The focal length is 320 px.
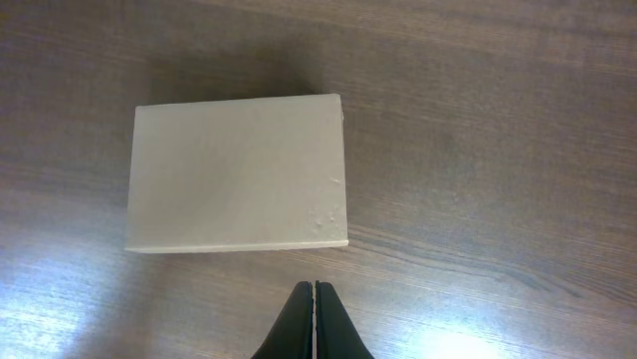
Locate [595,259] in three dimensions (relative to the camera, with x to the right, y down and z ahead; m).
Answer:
(0.342, 0.099, 0.390)

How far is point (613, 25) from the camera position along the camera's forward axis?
38.9 centimetres

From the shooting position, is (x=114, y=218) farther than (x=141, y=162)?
Yes

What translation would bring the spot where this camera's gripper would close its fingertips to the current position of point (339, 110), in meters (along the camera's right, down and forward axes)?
(0.022, -0.097, 0.201)

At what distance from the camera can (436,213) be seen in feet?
1.30

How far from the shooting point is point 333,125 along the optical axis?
0.959 feet

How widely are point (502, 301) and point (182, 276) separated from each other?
0.40 meters

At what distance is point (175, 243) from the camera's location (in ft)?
0.91

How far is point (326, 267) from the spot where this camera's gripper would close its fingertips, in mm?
317

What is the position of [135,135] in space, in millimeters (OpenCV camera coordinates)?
(-172, -41, 307)

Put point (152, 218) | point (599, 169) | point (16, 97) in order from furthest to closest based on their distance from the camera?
1. point (16, 97)
2. point (599, 169)
3. point (152, 218)

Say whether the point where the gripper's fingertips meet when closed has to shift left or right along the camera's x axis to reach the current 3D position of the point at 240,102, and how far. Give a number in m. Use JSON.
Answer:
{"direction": "left", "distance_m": 0.070}

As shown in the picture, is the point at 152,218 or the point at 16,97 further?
the point at 16,97

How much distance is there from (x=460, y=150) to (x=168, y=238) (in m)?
0.34

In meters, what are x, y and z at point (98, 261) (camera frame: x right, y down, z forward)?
(-0.281, 0.108, 0.414)

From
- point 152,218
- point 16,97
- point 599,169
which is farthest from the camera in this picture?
point 16,97

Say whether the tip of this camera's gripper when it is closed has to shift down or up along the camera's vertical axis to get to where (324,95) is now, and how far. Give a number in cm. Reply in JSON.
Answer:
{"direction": "up", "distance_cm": 11.2}

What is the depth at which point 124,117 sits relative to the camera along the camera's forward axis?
412mm

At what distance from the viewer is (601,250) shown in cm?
39.0

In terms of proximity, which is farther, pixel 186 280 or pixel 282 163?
pixel 186 280

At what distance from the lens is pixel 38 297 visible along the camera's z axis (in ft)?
1.37

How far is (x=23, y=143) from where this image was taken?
1.369 ft

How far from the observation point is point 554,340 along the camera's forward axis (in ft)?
1.29

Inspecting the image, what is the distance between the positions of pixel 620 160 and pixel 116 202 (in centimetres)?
62.9

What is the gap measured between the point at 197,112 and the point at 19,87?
0.30 m

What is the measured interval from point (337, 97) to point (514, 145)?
245 mm

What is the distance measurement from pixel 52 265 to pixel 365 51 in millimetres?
488
